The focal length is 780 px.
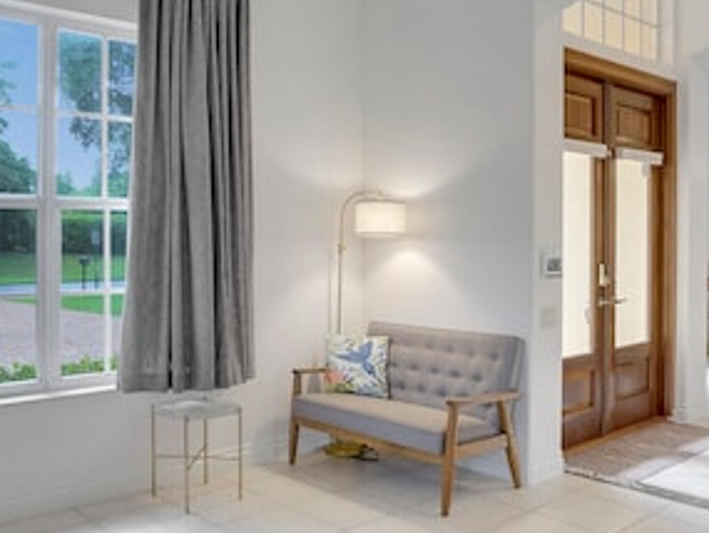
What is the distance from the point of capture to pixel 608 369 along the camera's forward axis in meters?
5.38

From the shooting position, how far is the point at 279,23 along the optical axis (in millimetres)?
4658

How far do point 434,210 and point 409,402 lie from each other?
3.80ft

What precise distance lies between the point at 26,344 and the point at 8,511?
2.61 feet

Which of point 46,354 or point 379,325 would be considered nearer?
point 46,354

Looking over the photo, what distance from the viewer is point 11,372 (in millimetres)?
3799

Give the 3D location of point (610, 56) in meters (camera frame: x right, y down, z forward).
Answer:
(1.65, -1.37, 5.10)

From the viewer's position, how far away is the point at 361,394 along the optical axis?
4.66 m

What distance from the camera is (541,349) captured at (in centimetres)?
444

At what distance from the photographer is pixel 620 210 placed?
5.48 m

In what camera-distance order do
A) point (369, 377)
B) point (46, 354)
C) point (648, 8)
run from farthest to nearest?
point (648, 8), point (369, 377), point (46, 354)

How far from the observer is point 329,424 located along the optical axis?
173 inches

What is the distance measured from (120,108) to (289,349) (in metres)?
1.77

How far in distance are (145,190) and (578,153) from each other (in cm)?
273

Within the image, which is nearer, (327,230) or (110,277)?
(110,277)

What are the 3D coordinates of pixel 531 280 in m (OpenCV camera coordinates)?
(0.96, 0.07, 4.37)

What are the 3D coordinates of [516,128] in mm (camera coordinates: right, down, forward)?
(894, -776, 4388)

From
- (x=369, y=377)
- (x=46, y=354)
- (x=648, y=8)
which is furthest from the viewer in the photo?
(x=648, y=8)

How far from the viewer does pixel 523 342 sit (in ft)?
14.4

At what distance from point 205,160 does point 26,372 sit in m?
1.42

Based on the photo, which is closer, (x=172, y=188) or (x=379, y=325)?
(x=172, y=188)

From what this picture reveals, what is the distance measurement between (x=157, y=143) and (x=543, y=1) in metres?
2.23

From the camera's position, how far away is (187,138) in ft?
13.4
